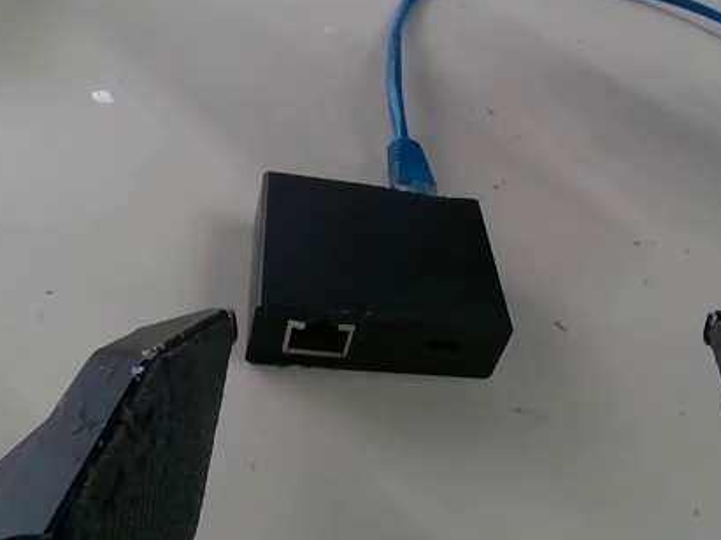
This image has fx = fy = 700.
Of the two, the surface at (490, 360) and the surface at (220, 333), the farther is the surface at (490, 360).
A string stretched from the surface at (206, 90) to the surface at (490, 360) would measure 125 mm.
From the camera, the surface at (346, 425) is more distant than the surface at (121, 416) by 75 mm.
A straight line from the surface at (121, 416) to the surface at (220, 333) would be 30 mm long.
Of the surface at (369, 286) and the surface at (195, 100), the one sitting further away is the surface at (195, 100).
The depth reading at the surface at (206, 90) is 218 mm.
